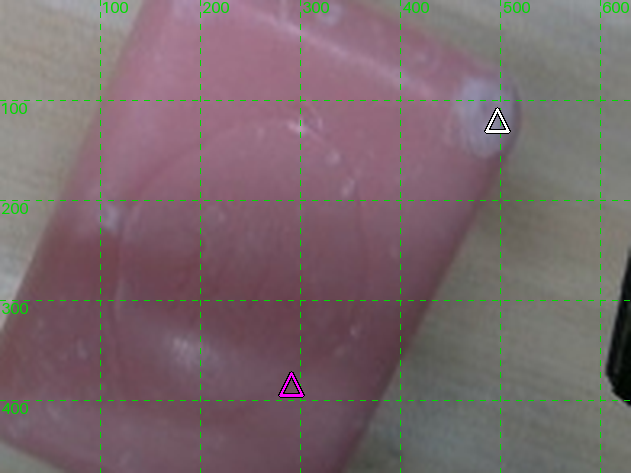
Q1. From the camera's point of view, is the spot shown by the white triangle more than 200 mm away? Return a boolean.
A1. False

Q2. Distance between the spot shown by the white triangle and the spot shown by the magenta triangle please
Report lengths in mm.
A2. 44

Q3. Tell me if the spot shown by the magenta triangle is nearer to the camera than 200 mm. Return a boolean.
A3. True

